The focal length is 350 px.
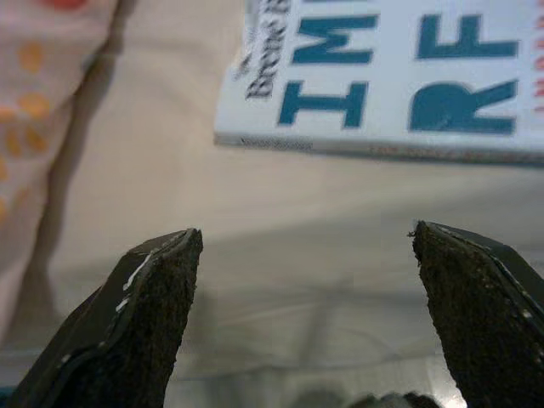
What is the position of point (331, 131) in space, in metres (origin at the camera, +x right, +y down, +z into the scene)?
(0.025, -0.033, 0.156)

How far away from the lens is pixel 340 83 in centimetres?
16.1

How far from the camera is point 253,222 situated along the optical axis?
0.157 meters

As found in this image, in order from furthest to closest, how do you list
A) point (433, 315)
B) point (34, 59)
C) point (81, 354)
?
point (34, 59) > point (433, 315) > point (81, 354)

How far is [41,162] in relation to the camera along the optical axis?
16.9 cm

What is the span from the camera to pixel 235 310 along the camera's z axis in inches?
7.62

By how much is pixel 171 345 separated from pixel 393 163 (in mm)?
112

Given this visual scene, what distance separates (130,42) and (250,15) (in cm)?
9.9

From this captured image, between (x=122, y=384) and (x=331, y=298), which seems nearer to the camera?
(x=122, y=384)

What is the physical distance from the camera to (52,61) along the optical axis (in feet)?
0.560

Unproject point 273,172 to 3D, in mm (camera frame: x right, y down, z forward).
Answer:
(-1, -15, 160)

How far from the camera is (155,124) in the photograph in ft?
0.635

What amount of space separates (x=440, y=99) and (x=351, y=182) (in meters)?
0.051

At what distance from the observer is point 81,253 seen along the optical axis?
0.172 m

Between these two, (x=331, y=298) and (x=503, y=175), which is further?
(x=331, y=298)

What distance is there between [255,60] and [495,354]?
0.525 ft

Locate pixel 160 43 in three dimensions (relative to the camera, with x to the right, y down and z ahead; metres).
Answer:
(-0.074, -0.104, 0.223)

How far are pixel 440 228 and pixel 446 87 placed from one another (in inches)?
3.30

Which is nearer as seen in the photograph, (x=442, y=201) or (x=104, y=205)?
(x=442, y=201)

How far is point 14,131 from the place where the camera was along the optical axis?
14.9 centimetres

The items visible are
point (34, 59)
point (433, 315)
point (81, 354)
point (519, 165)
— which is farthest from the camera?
point (34, 59)

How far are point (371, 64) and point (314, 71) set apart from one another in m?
0.027

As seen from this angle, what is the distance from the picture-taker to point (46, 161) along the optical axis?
175 millimetres
